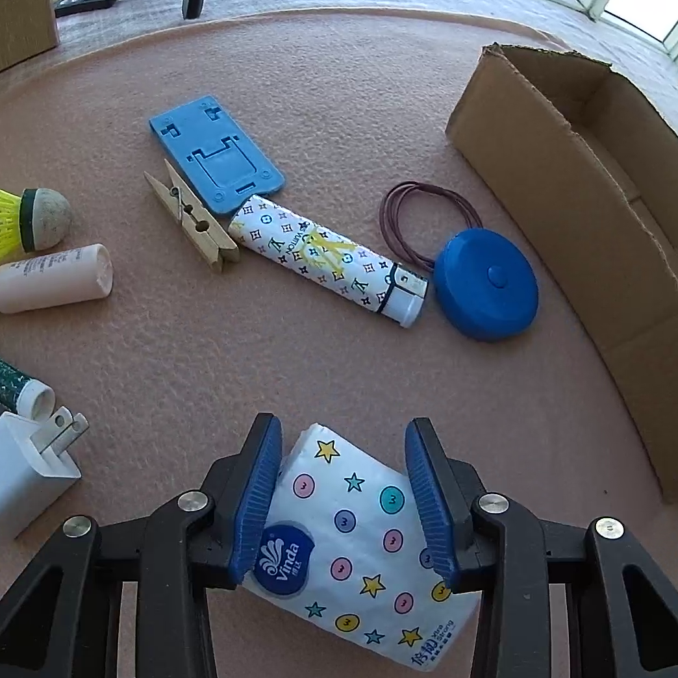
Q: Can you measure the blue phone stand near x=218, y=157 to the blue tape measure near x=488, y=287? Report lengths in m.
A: About 0.131 metres
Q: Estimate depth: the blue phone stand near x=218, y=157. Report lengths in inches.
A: About 6.5 inches
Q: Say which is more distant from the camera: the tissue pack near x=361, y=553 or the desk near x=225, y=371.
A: The desk
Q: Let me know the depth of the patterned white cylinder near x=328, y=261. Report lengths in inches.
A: About 5.9 inches
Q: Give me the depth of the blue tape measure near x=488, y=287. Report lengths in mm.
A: About 156 millimetres
